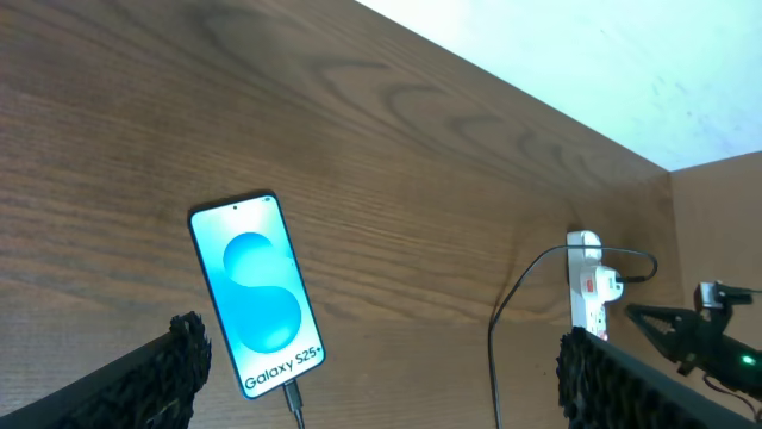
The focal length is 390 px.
How far is the phone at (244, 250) in front of your fingers, counting only the direction they point?
approx. 20.2cm
For alignment with the phone, what lateral step should the arm take?
left 11.5cm
